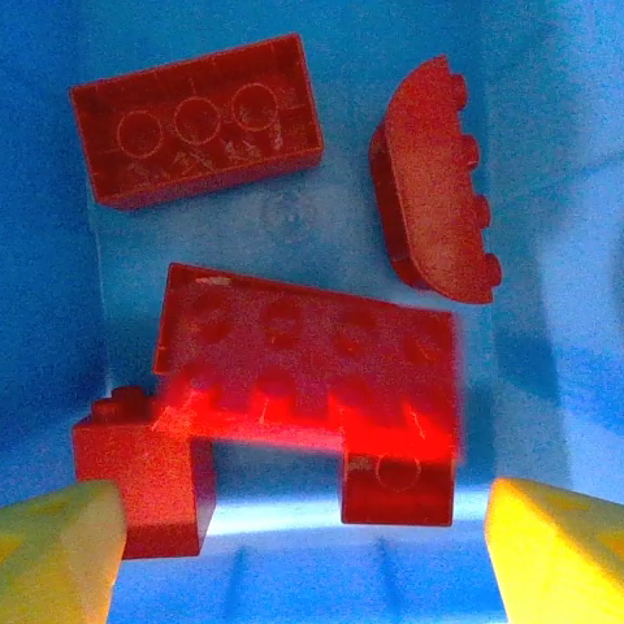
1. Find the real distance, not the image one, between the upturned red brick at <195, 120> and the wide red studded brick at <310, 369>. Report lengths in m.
I get 0.076 meters.
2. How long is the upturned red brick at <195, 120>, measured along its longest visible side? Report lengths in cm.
Around 6.2 centimeters long.
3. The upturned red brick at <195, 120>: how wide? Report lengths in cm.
About 3.4 centimeters, judging by the image.
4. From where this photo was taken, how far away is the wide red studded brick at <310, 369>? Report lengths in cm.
Somewhere near 11.7 centimeters.
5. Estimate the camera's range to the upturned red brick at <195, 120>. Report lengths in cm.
I'd estimate 13.9 centimeters.
